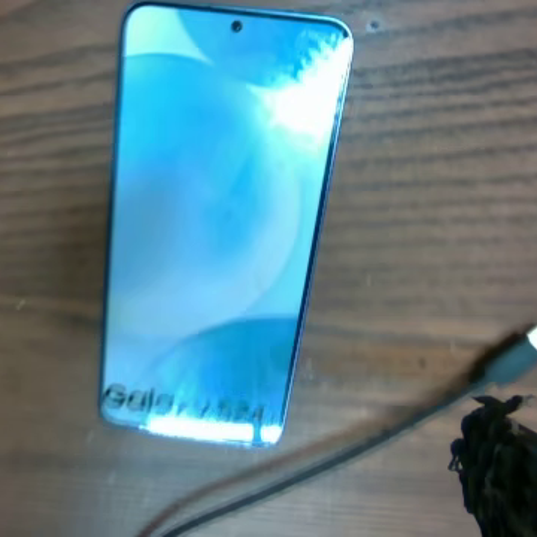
Operator: so is the phone @ [233, 73] left of the tool tip or what
Return a boolean.
Robot: False
Operator: How far must you still advance to be level with the phone @ [233, 73]? Give it in centimeters. Reply in plain English.
Robot: Counting only the direction the gripper points, the phone @ [233, 73] is ahead of the jaw tips by 9.7 centimeters.
